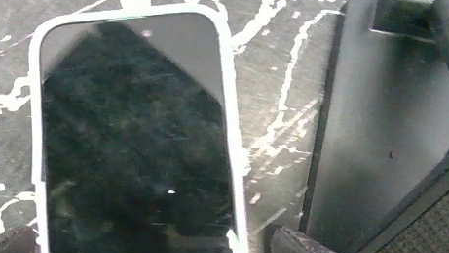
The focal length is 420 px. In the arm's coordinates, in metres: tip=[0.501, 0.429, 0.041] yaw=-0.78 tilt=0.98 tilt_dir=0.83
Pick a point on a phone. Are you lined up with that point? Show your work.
Phone: at (137, 144)
Where the gripper would land if lowered vertically: (153, 234)
Offset right in the image ≈ -0.005 m
Offset up in the image ≈ 0.034 m
Image right, in the arm's axes = (cos(yaw), sin(yaw)) = (cos(-0.78), sin(-0.78)) = (0.711, -0.703)
Image up, in the arm's axes = (-sin(yaw), cos(yaw)) = (0.703, 0.711)
Move = offset right × image right + offset up × image up = -0.005 × (0.711, -0.703) + 0.034 × (0.703, 0.711) = (0.020, 0.028) m
New position = tip + move = (0.501, 0.429) + (0.020, 0.028) = (0.521, 0.457) m
Length of the move = √(0.020² + 0.028²) = 0.034 m
Lined up (within 0.02 m)? 0.034 ≥ 0.02, so no
